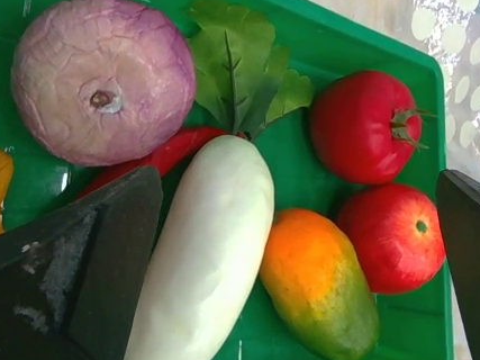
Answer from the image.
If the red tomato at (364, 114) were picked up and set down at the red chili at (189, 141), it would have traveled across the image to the left.
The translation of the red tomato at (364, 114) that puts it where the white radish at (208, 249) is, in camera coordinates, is 8.5 cm to the left, 6.3 cm down and 8.6 cm back.
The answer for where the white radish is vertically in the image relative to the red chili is down.
